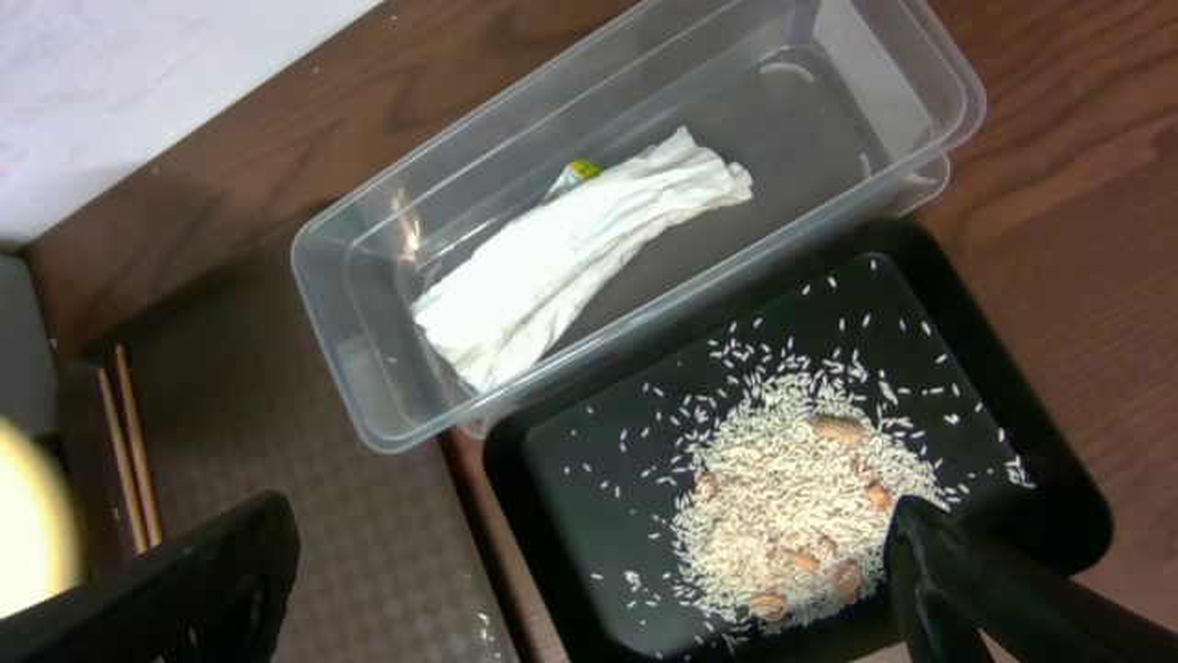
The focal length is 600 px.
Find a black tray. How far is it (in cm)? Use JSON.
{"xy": [582, 527], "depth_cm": 36.5}
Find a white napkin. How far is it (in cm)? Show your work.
Pixel: (497, 312)
Opposite edges: (441, 354), (709, 150)
Size in pixels = √((709 − 441)² + (354 − 150)²) = 337 px
Real size ≈ 19.5 cm
Depth = focal length × real size / size in pixels = 600 × 19.5 / 337 = 34.7 cm
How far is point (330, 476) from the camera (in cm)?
41.1
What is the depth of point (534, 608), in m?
0.366
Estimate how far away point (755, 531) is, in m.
0.337
